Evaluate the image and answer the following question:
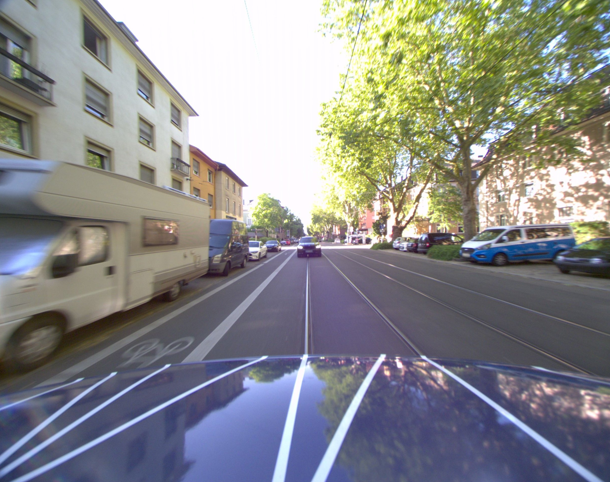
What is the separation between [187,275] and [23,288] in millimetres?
3712

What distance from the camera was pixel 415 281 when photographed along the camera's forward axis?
8.58 metres

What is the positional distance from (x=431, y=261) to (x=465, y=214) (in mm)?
3725

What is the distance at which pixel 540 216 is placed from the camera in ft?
72.0

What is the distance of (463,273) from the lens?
33.8 feet

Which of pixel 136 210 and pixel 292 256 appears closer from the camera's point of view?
pixel 136 210

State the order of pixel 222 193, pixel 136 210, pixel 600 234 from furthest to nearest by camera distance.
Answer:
pixel 222 193, pixel 600 234, pixel 136 210

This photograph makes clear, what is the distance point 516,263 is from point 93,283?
15.8 m

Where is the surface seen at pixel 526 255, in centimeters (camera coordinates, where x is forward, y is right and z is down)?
(1119, 1085, 70)

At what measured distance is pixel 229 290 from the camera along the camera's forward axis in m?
7.93

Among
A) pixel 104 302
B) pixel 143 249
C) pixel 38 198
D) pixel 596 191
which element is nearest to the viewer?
pixel 38 198

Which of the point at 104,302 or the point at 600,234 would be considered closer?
the point at 104,302

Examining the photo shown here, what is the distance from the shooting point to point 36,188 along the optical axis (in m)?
2.79

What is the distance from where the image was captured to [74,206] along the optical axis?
10.8ft

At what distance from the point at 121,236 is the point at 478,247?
14.4 metres

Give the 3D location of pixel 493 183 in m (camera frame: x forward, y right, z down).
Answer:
(27.46, 22.61, -6.94)

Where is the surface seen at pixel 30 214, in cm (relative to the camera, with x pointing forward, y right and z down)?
(277, -330, -32)

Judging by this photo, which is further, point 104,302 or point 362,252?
point 362,252

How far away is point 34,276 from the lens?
2999 mm

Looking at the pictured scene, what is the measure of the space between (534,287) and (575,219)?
750 inches

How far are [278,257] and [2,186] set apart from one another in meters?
18.3

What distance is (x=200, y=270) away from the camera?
7459 millimetres

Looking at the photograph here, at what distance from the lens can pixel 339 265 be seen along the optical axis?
13.8m
